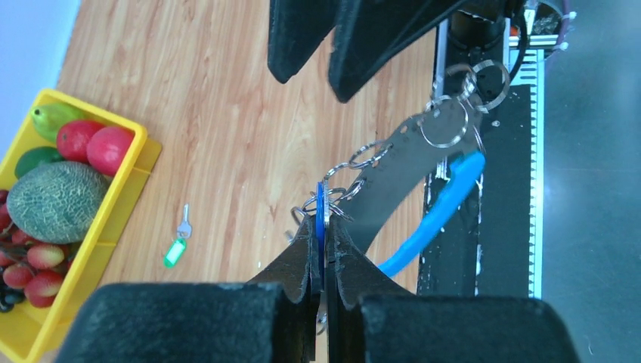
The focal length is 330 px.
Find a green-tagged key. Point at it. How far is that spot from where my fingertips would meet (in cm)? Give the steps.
Where the fingertips would meet: at (323, 223), depth ≈ 14.9 cm
Green-tagged key: at (174, 253), depth ≈ 48.5 cm
Forward = object depth - fingertip depth = 48.5 - 14.9 = 33.6 cm
Right of the fingertips ≈ -22.4 cm
Down from the fingertips ≈ 8.6 cm
Total distance = √(forward² + right² + down²) = √(33.6² + (-22.4)² + 8.6²) = 41.3 cm
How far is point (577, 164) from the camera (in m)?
0.373
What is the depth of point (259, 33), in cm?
53.3
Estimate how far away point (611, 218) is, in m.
0.354
